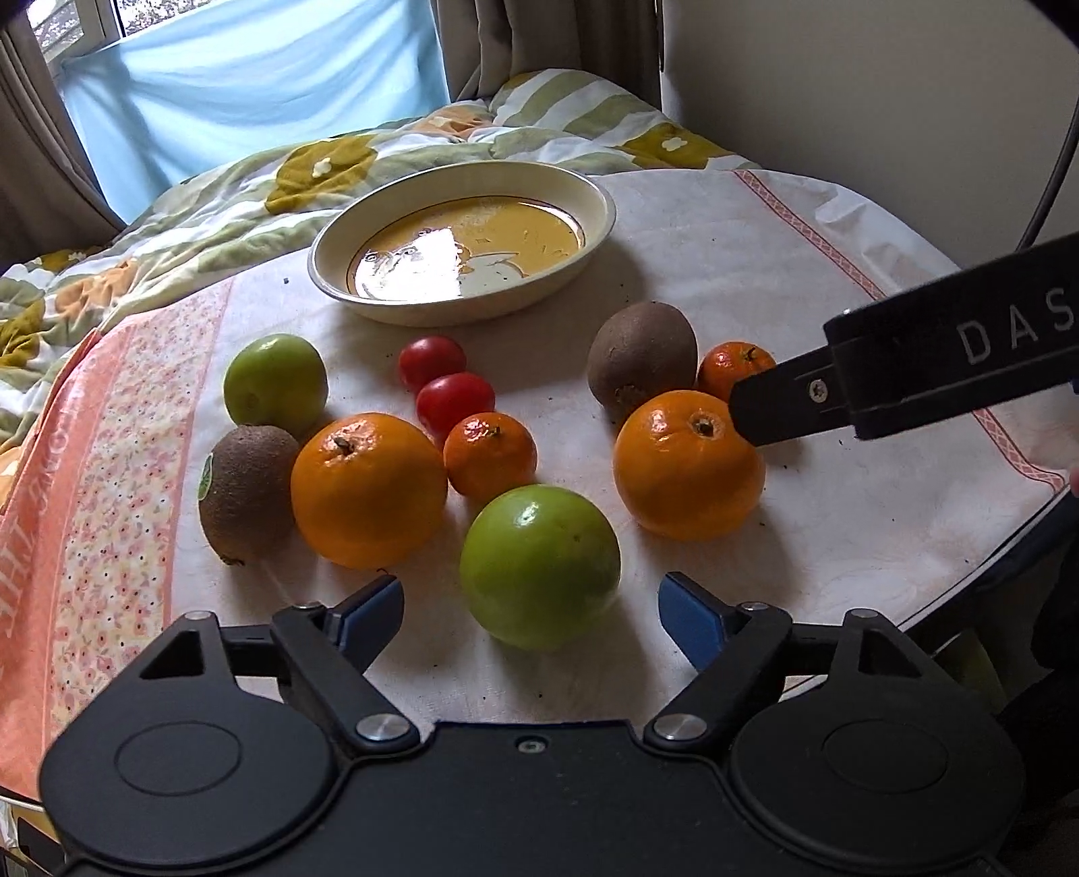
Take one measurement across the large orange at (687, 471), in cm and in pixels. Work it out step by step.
True size ≈ 5.6 cm
Endpoints: (643, 405), (726, 531)
Size in the image = √((726 − 643)² + (531 − 405)²) = 151 px
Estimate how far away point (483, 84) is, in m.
1.031
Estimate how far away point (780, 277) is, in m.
0.291
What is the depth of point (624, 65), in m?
1.087
